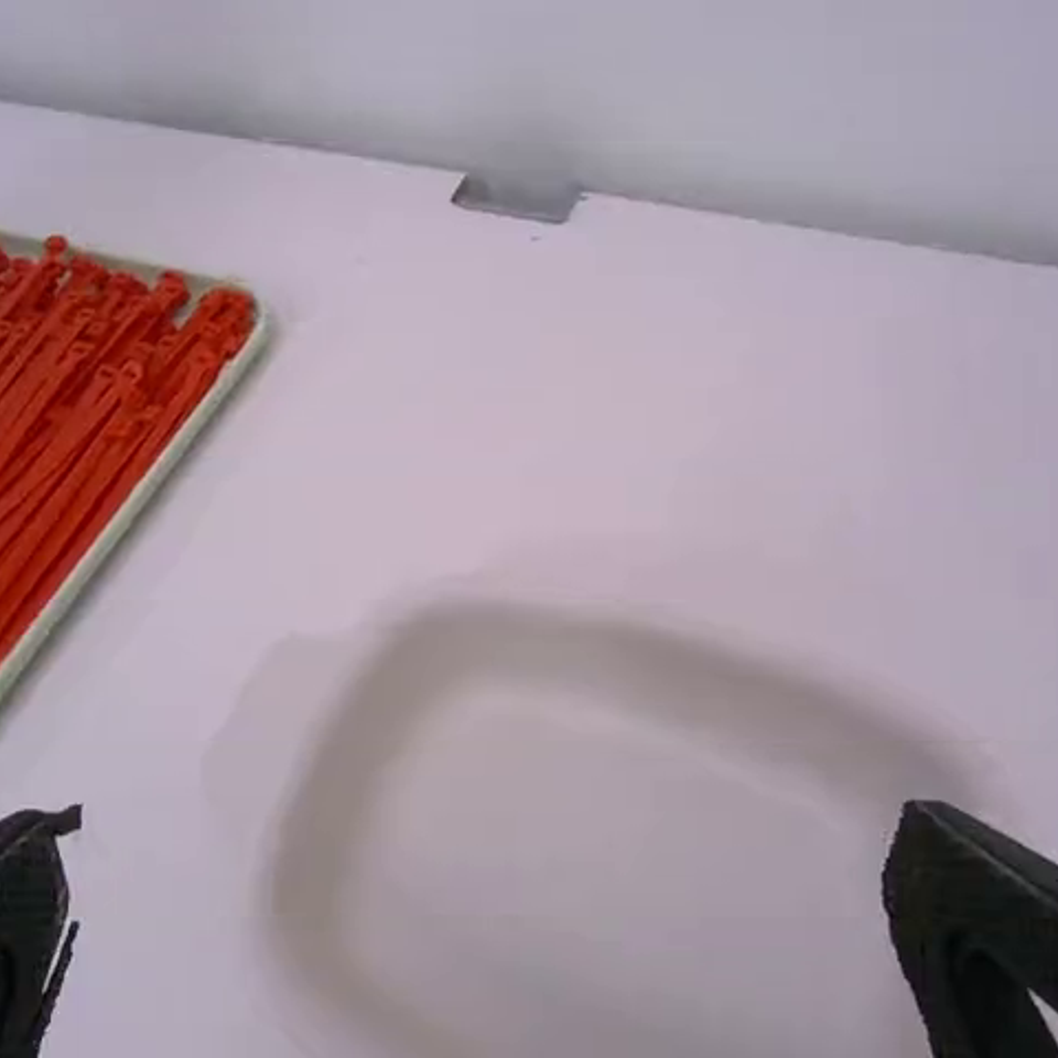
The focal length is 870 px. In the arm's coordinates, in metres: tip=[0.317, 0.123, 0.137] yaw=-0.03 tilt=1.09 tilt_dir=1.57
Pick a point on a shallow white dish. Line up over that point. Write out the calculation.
Shallow white dish: at (607, 838)
Where the gripper would land: (529, 1043)
Gap right in the image ≈ 0.025 m
Gap up in the image ≈ 0.055 m
Image right, in the arm's axes = (cos(yaw), sin(yaw)) = (cos(-0.03), sin(-0.03)) = (1.000, -0.030)
Image up, in the arm's axes = (-sin(yaw), cos(yaw)) = (0.030, 1.000)
Move = gap right × image right + gap up × image up = 0.025 × (1.000, -0.030) + 0.055 × (0.030, 1.000) = (0.027, 0.054) m
New position = tip + move = (0.317, 0.123) + (0.027, 0.054) = (0.344, 0.177) m
Length of the move = √(0.027² + 0.054²) = 0.060 m
Lined up already (within 0.02 m)? 0.060 ≥ 0.02, so no
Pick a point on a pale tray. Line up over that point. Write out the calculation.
Pale tray: at (93, 560)
Where the gripper would land: (529, 1043)
Gap right in the image ≈ -0.157 m
Gap up in the image ≈ 0.158 m
Image right, in the arm's axes = (cos(yaw), sin(yaw)) = (cos(-0.03), sin(-0.03)) = (1.000, -0.030)
Image up, in the arm's axes = (-sin(yaw), cos(yaw)) = (0.030, 1.000)
Move = gap right × image right + gap up × image up = -0.157 × (1.000, -0.030) + 0.158 × (0.030, 1.000) = (-0.152, 0.163) m
New position = tip + move = (0.317, 0.123) + (-0.152, 0.163) = (0.165, 0.286) m
Length of the move = √((-0.152)² + 0.163²) = 0.223 m
Lined up already (within 0.02 m)? 0.223 ≥ 0.02, so no
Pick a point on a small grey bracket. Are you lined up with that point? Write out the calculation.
Small grey bracket: at (516, 199)
Where the gripper would land: (529, 1043)
Gap right in the image ≈ 0.008 m
Gap up in the image ≈ 0.399 m
Image right, in the arm's axes = (cos(yaw), sin(yaw)) = (cos(-0.03), sin(-0.03)) = (1.000, -0.030)
Image up, in the arm's axes = (-sin(yaw), cos(yaw)) = (0.030, 1.000)
Move = gap right × image right + gap up × image up = 0.008 × (1.000, -0.030) + 0.399 × (0.030, 1.000) = (0.020, 0.399) m
New position = tip + move = (0.317, 0.123) + (0.020, 0.399) = (0.337, 0.522) m
Length of the move = √(0.020² + 0.399²) = 0.400 m
Lined up (within 0.02 m)? 0.400 ≥ 0.02, so no
